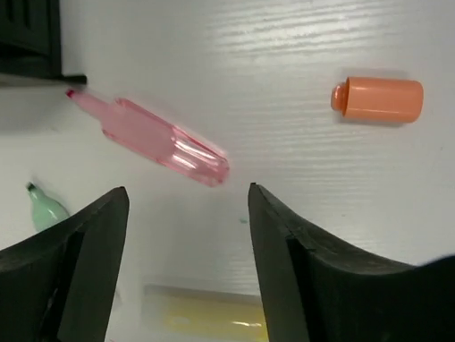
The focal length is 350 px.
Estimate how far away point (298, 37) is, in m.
0.21
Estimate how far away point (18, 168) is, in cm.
24.7
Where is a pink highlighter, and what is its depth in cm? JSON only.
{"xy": [155, 139], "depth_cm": 22.9}
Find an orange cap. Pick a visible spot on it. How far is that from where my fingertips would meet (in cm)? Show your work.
Where the fingertips would meet: at (187, 193), depth ≈ 14.9 cm
Orange cap: at (379, 99), depth ≈ 19.4 cm
Forward = object depth - fingertip depth = 19.4 - 14.9 = 4.5 cm
Right of the fingertips ≈ 10.5 cm
Down from the fingertips ≈ -4.6 cm
Distance = √(forward² + right² + down²) = √(4.5² + 10.5² + (-4.6)²) = 12.3 cm
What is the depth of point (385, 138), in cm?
21.4
